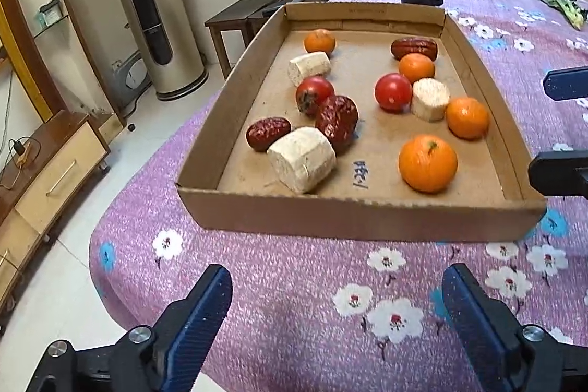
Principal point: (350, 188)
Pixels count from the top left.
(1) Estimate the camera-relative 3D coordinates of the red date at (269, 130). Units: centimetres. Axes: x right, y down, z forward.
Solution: (-4.6, -3.5, 21.6)
